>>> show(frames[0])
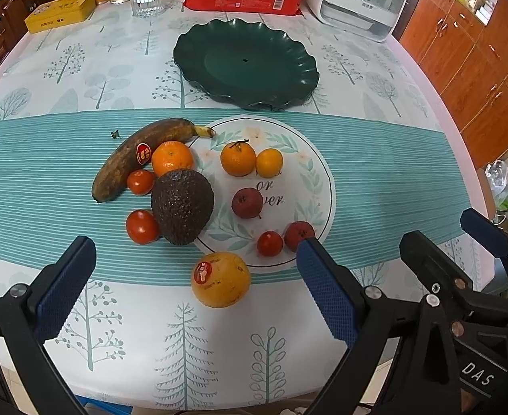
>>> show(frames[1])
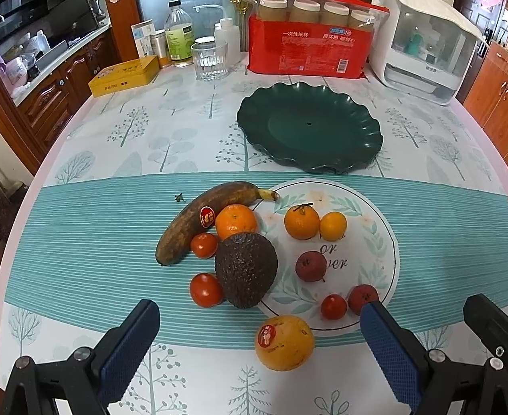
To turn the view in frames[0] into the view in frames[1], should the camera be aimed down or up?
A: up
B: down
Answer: A: up
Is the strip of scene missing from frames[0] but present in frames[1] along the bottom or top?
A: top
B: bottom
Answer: A: top
